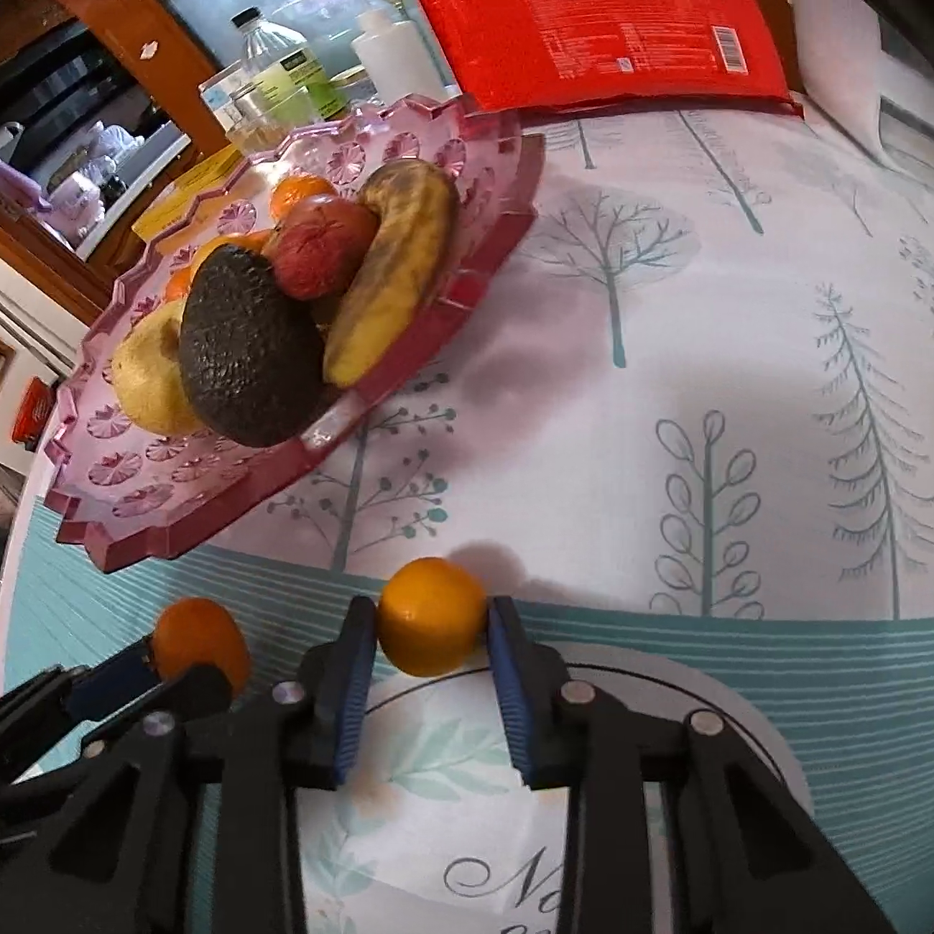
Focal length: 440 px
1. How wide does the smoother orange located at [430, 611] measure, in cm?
2.9
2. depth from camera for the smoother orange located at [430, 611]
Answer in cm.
11.2
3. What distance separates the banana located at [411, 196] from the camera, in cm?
13.3
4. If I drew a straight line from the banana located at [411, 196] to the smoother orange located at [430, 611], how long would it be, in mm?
140
